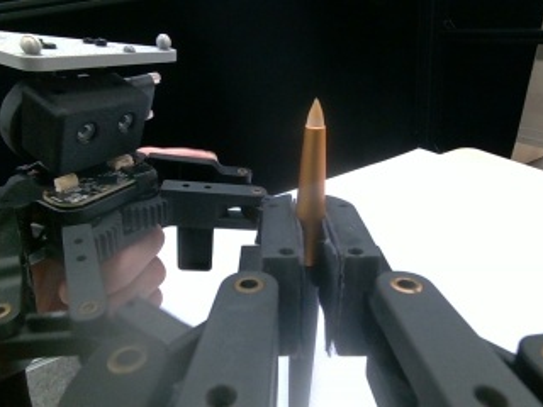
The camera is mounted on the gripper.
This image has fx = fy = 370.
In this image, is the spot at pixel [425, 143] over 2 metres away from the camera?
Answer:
no
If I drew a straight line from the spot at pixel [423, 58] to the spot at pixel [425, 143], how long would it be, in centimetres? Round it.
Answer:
30 centimetres
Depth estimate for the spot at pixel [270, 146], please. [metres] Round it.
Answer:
1.12 metres
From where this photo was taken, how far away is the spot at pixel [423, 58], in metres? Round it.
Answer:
1.24 metres
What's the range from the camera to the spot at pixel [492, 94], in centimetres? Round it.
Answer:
120 centimetres
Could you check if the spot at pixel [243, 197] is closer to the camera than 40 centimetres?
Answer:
yes
